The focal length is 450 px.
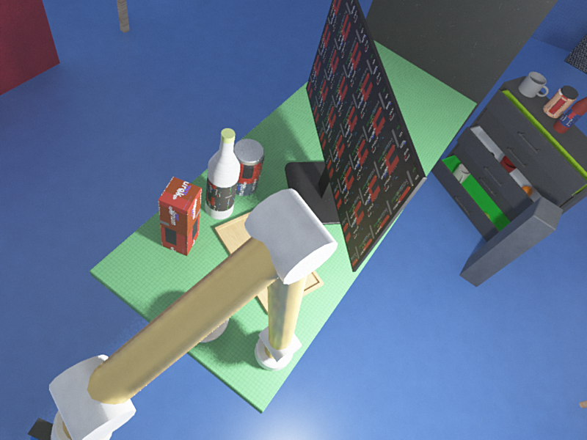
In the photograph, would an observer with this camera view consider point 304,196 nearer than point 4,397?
Yes

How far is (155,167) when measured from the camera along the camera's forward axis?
2.244 meters

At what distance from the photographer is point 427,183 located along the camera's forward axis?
2.563m

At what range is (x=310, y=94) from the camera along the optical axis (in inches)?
52.57

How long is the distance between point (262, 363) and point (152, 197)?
1356 mm

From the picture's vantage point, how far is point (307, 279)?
1173mm

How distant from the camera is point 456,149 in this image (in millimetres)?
2510

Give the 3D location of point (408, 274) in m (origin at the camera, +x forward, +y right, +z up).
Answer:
(2.222, 0.565, -0.269)

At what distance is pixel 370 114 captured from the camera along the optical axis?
94.7 cm

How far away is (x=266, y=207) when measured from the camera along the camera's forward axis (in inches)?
17.10

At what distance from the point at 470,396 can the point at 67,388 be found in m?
1.895

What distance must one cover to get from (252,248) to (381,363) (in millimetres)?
1685

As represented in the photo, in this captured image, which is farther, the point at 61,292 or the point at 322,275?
the point at 61,292

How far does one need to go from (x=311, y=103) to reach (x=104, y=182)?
1.258 metres

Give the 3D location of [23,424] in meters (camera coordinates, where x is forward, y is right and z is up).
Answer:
(1.578, -0.943, -0.717)

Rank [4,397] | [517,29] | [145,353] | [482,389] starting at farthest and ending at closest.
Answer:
1. [482,389]
2. [4,397]
3. [517,29]
4. [145,353]

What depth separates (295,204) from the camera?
439 millimetres
